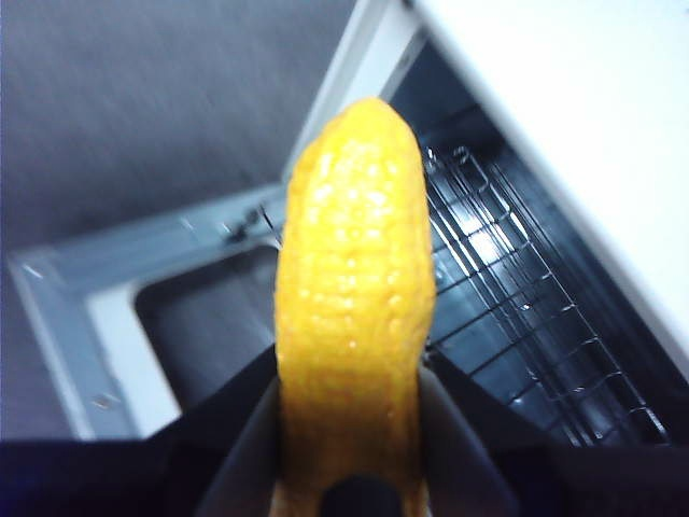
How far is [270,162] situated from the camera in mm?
367

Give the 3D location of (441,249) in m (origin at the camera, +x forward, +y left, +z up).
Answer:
(0.377, -0.069, 0.006)

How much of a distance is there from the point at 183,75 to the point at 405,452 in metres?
0.36

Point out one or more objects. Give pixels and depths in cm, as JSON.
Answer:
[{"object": "corn", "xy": [355, 268], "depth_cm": 9.5}]

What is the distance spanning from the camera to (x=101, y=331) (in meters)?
0.24

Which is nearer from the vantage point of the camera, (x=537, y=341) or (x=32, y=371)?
(x=32, y=371)

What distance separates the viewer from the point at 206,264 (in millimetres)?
307

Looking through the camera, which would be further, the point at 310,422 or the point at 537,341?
the point at 537,341

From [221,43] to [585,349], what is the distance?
38.0cm

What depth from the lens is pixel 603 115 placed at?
179 millimetres

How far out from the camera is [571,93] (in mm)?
181

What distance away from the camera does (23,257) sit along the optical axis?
0.894 feet

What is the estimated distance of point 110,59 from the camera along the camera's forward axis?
0.35 m

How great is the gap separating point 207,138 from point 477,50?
233mm

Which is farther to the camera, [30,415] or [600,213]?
[30,415]

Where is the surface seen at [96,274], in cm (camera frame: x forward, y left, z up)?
(25.4, 13.4, -0.9)

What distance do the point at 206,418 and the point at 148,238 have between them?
0.21 m

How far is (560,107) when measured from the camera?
178 millimetres
